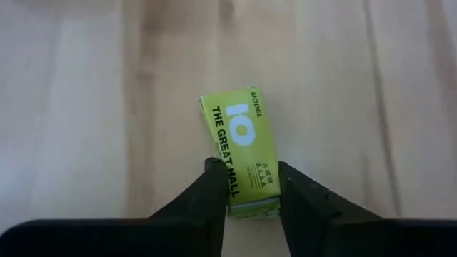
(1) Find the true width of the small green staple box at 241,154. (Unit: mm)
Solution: 24 mm
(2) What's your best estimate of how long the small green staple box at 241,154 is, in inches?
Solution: 2.3 in
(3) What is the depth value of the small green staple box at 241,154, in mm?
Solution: 99 mm
